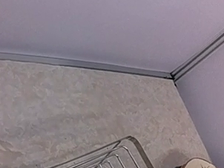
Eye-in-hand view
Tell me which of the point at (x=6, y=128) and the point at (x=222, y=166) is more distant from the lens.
the point at (x=222, y=166)
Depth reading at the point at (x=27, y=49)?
approximately 60.3cm
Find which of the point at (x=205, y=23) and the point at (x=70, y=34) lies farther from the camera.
the point at (x=205, y=23)
